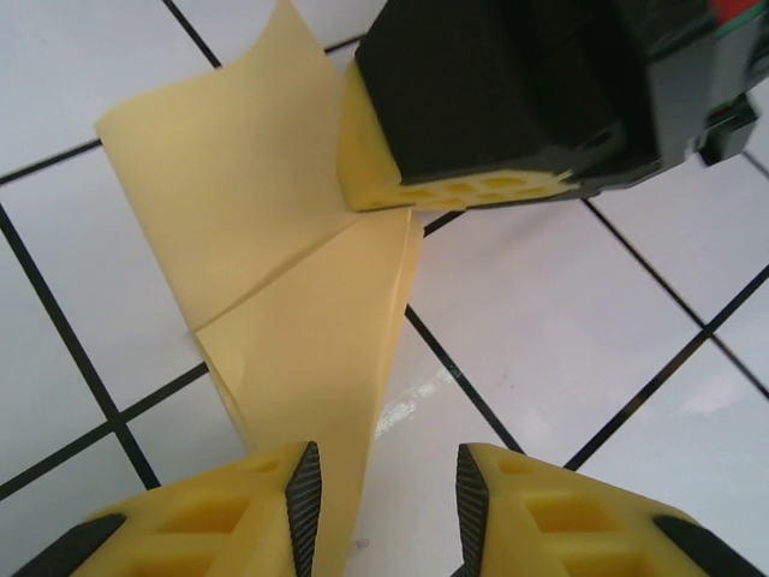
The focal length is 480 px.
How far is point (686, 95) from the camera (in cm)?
7.5
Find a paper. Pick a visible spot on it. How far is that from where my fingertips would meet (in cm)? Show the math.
Where the fingertips would meet: pixel (389, 464), depth: about 9.4 cm
Paper: pixel (290, 283), depth: about 17.3 cm
Forward = object depth - fingertip depth = 17.3 - 9.4 = 7.9 cm
Right of the fingertips: about -3.5 cm
Down from the fingertips: about -3.7 cm
Distance = sqrt(forward^2 + right^2 + down^2) = sqrt(7.9^2 + (-3.5)^2 + (-3.7)^2) = 9.4 cm
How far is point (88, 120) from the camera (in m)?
0.186
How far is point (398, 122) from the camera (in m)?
0.110
